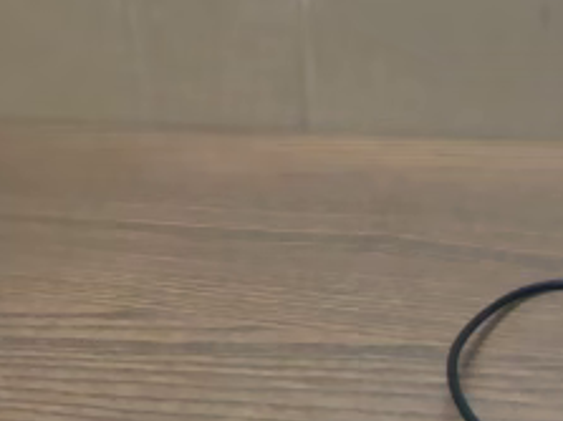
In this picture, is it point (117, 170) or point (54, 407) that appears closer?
point (54, 407)

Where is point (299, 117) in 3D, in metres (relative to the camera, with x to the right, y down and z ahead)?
(0.014, -0.075, 0.653)

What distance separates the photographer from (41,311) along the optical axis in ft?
1.51

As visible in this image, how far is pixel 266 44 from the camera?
2.076 ft

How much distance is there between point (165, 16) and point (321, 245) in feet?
0.84

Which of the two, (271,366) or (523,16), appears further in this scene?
(523,16)

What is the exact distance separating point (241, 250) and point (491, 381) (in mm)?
177

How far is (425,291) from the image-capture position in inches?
17.69

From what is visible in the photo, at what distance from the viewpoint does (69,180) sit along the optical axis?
1.994ft

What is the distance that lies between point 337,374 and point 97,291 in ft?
0.51

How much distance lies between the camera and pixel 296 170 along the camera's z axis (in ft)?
1.94

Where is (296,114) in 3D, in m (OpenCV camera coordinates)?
(0.012, -0.077, 0.652)

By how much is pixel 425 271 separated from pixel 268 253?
9.4 cm

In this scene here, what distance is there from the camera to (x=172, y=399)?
38.8 centimetres

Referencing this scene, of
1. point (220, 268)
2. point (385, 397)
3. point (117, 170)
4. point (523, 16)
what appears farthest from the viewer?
point (117, 170)

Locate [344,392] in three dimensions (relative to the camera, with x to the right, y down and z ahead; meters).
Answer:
(0.029, 0.083, 0.383)

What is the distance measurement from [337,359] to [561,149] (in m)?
0.28

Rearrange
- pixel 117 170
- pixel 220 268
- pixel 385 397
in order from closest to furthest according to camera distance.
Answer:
pixel 385 397, pixel 220 268, pixel 117 170

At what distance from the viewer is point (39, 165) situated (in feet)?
2.08

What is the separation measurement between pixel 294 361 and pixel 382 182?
195mm

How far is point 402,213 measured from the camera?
52.7 cm

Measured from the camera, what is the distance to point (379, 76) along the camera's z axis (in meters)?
0.62

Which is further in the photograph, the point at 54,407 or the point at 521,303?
the point at 521,303
